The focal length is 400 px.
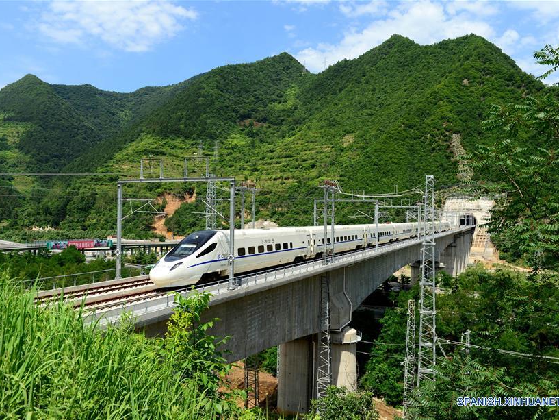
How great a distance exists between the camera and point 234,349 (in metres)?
16.5

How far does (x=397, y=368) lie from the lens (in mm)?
34070

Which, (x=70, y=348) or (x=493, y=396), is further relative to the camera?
(x=493, y=396)

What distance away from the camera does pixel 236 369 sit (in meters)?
38.7

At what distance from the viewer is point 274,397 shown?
33015 millimetres

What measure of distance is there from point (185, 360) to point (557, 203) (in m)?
7.01

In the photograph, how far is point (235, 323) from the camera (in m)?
16.5

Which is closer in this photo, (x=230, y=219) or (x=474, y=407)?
(x=474, y=407)

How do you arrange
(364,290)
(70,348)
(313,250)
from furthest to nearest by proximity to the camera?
(364,290) > (313,250) > (70,348)

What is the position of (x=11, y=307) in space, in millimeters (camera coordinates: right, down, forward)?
(-3364, 1233, 5174)

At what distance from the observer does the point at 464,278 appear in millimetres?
52044

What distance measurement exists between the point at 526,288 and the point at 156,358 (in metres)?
7.13

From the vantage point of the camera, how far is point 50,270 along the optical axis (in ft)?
114

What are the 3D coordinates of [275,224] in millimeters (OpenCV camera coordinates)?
(-726, 2617, 73102)

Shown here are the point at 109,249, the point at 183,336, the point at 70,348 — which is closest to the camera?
the point at 70,348

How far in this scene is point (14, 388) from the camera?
4.07 meters

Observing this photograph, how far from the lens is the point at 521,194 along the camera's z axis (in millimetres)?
7692

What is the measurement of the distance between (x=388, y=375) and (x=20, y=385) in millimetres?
34261

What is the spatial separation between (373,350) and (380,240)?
35.0 feet

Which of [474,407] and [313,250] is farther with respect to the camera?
[313,250]

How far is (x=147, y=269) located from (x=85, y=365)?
933 inches

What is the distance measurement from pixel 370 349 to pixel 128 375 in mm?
36318

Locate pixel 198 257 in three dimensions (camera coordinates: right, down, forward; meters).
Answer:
(-3.23, 1.91, 16.16)
